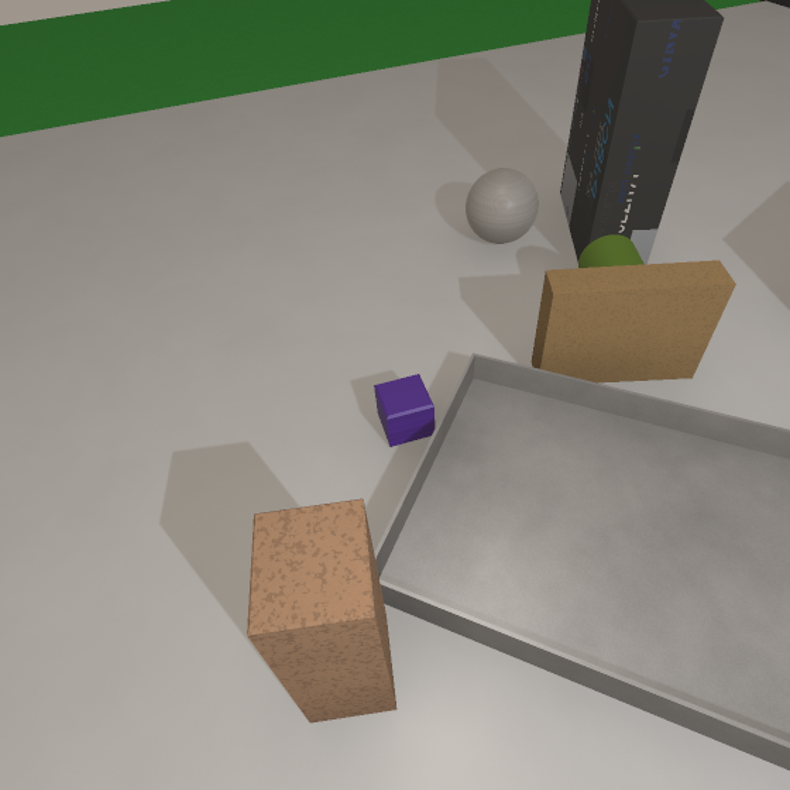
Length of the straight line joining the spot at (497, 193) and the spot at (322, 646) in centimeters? ~34.7 centimeters.
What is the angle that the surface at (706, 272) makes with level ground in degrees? ~0 deg.
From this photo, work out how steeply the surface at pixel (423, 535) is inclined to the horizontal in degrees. ~0 deg.
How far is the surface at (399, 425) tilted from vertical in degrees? ~0 deg.
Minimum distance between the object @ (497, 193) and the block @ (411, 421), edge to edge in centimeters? ~16.4 centimeters.
